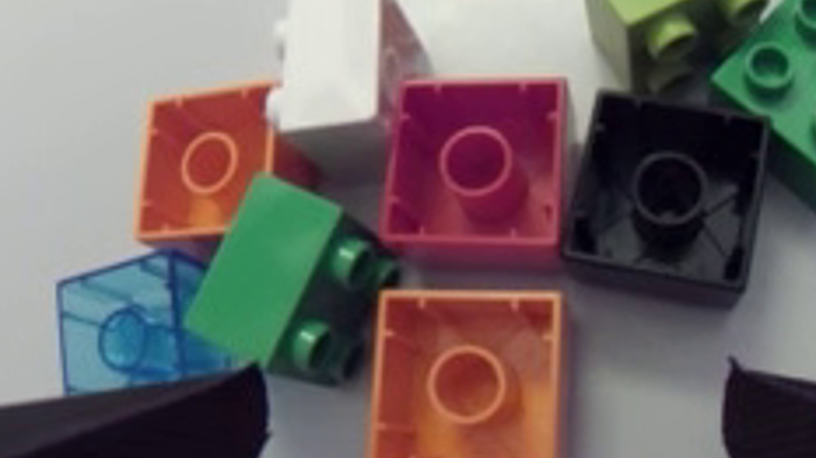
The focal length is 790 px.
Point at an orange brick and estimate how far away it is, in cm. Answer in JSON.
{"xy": [467, 386], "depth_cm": 13.4}
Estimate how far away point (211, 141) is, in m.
0.154
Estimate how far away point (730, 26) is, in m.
0.142
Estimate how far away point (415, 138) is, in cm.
14.9
